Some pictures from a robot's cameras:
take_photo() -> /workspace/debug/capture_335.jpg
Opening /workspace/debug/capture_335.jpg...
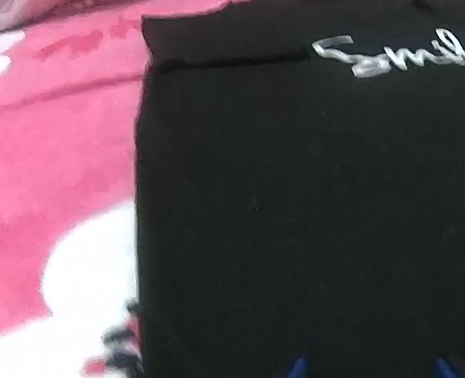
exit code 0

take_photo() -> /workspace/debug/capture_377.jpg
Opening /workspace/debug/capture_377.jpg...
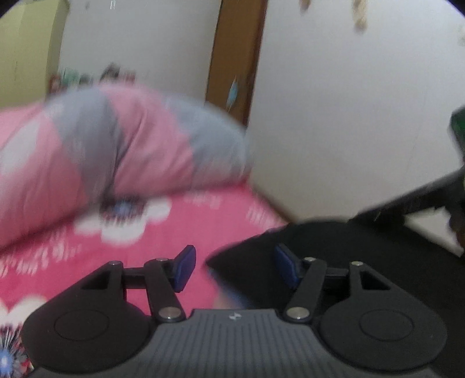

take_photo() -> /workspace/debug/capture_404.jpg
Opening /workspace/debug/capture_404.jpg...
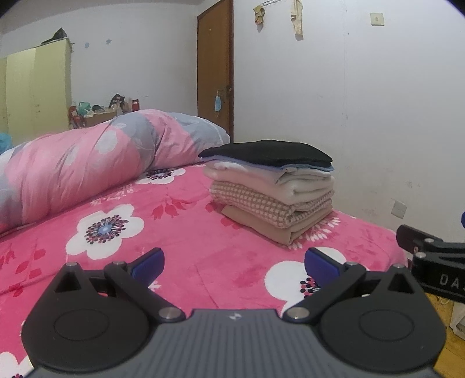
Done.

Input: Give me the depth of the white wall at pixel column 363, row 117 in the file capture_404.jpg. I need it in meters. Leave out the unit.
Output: 1.018
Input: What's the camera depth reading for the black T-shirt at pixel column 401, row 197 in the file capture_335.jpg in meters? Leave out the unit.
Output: 0.239
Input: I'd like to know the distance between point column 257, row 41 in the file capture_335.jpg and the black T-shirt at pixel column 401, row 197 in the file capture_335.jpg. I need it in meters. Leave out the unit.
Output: 0.265
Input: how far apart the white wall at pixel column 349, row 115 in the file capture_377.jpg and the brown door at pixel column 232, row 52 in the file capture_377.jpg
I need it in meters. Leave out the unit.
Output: 1.222
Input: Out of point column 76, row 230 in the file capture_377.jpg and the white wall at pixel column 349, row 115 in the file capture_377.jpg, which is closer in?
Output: point column 76, row 230 in the file capture_377.jpg
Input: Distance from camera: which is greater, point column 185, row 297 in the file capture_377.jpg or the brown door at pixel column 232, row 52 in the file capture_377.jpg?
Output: brown door at pixel column 232, row 52 in the file capture_377.jpg
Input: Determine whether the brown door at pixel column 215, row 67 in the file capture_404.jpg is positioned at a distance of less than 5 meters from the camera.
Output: yes
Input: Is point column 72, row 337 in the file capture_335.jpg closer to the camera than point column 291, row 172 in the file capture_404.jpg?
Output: yes
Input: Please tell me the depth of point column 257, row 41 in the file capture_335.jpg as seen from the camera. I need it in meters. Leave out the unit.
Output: 0.460
